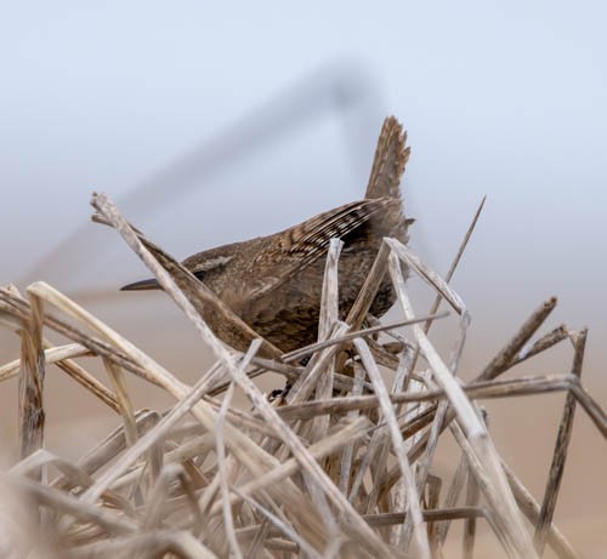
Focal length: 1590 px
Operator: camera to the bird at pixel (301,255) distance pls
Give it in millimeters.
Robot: 525 mm
